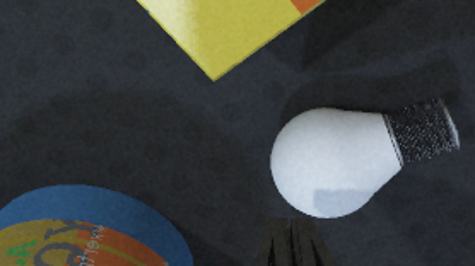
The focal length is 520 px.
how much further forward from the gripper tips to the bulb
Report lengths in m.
0.023

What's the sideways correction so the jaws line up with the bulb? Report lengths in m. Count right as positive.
+0.017

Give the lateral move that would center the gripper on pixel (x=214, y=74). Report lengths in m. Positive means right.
-0.014

